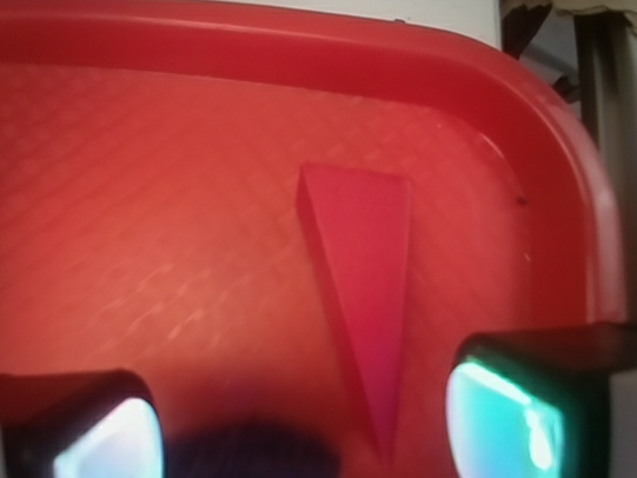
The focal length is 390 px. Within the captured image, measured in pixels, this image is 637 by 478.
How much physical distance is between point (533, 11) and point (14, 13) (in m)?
0.179

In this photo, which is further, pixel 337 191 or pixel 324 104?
pixel 324 104

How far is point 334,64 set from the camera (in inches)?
4.71

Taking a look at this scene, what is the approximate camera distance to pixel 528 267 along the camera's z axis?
11.6 cm

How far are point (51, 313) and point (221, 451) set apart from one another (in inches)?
2.39

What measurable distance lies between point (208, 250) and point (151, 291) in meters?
0.020

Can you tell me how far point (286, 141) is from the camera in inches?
4.75

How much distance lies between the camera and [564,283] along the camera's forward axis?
0.349ft

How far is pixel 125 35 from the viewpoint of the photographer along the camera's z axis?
0.115 metres

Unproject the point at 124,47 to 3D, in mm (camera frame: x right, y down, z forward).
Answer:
(-61, -60, 118)

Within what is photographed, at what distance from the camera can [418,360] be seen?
0.349ft

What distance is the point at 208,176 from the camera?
0.116 m

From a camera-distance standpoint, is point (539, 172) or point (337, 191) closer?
point (337, 191)

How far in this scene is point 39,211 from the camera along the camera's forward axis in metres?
0.110

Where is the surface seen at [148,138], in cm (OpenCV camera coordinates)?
(-5.2, -3.1, 11.8)

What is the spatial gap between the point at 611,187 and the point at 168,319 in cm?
13.0

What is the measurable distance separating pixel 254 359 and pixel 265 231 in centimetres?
3.6

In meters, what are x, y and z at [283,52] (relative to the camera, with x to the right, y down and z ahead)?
(-0.011, -0.057, 0.118)

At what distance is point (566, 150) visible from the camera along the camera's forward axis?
4.33 inches
